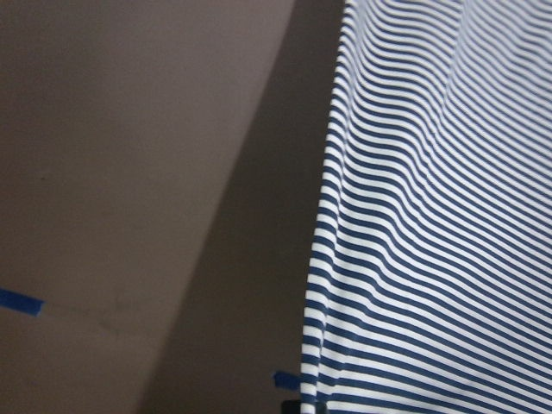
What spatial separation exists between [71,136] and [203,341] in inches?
5.72

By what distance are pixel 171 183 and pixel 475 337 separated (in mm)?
200

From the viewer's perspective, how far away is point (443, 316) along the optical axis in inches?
8.91

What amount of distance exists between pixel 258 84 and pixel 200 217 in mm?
90

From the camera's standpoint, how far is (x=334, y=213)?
19.9cm

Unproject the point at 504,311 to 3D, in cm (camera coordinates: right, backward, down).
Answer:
(13.8, -24.2, 6.2)

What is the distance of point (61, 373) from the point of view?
0.23 m

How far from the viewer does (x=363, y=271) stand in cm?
20.8

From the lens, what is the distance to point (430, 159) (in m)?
0.25

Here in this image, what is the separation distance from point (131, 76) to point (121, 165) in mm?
54

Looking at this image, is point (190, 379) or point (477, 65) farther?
point (477, 65)

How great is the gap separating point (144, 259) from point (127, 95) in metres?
0.10

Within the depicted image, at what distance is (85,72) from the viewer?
238 millimetres

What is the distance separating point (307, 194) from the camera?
251 mm

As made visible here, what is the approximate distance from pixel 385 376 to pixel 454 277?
0.07m

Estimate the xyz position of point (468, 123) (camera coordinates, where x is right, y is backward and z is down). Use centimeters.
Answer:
(12.7, -26.5, -5.7)

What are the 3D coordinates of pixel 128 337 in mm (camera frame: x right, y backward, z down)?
(-88, -238, 76)

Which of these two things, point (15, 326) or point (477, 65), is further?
point (477, 65)

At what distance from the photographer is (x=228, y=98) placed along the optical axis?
0.25 m

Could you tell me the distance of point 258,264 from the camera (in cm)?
24.7
